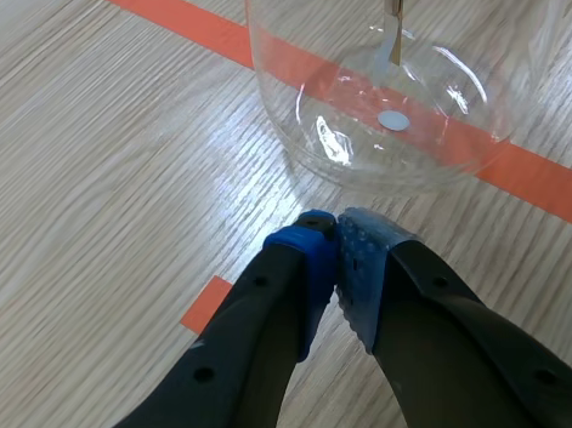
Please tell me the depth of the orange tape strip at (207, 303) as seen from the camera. About 16.1 cm
